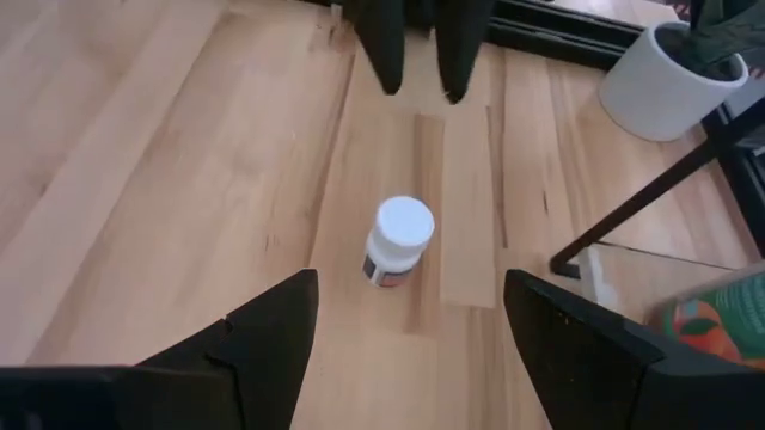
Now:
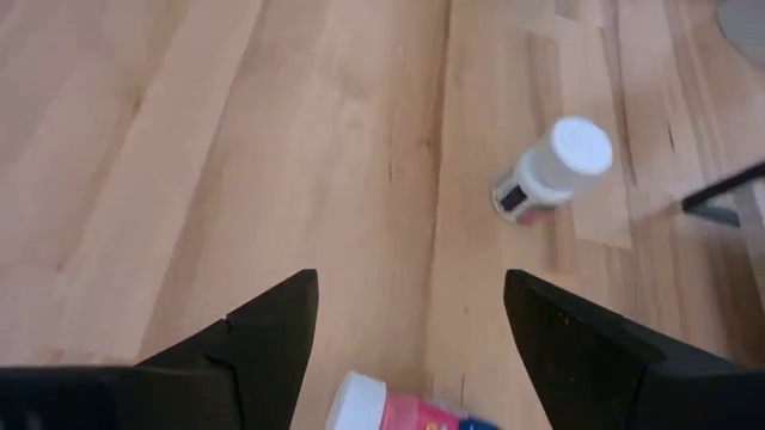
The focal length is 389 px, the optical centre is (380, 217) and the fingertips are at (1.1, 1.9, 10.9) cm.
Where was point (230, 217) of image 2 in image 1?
[109, 291]
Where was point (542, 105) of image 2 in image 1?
[422, 175]
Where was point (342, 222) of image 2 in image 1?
[215, 291]
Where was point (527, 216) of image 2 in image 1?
[386, 282]
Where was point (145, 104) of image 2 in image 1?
[50, 187]
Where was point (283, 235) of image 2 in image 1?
[157, 305]
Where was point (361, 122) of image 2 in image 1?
[247, 199]
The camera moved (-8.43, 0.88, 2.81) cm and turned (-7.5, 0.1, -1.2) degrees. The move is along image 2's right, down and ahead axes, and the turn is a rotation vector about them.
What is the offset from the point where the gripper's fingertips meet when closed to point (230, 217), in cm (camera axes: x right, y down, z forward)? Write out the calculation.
Same point in image 1: (109, 291)
Lens distortion: small
With the camera's turn undone = (109, 291) rotated by (7.5, -0.1, 1.2) degrees = (111, 234)
Disparity in x = 111 - 230 = -119 px
Pixels from centre = 111 - 380 = -269 px
Depth = (focal length × move right - pixels from centre × move ahead) / disparity = (389 × (-8.43) - (-269) × 2.81) / (-119) = (-3279.27 - (-755.89)) / (-119) = -2523.38 / (-119) = 21.2 cm
Right of the camera = (x - centre x) × depth / focal length = (230 - 380) × 21.2 / 389 = -8.2 cm
Down from the camera = (y - centre y) × depth / focal length = (217 - 217) × 21.2 / 389 = 0.0 cm
From the fingertips = (right, down, depth) - fingertips = (-8.2, 0.0, 21.2) - (1.1, 1.9, 10.9) = (-9.3, -1.9, 10.3) cm
Between the fingers? no
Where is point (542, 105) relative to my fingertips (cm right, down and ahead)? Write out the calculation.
Same point in image 1: (422, 175)
Lens distortion: small
With the camera's turn undone = (422, 175) rotated by (7.5, -0.1, 1.2) degrees = (424, 123)
Disparity in x = 424 - 542 = -118 px
Pixels from centre = 424 - 380 = 44 px
Depth = (focal length × move right - pixels from centre × move ahead) / disparity = (389 × (-8.43) - 44 × 2.81) / (-118) = (-3279.27 - 123.64) / (-118) = -3402.91 / (-118) = 28.8 cm
Right of the camera ≈ 12.1 cm
Down from the camera ≈ -8.4 cm
From the fingertips = (right, down, depth) - fingertips = (12.1, -8.4, 28.8) - (1.1, 1.9, 10.9) = (11.0, -10.3, 17.9) cm
Between the fingers? no
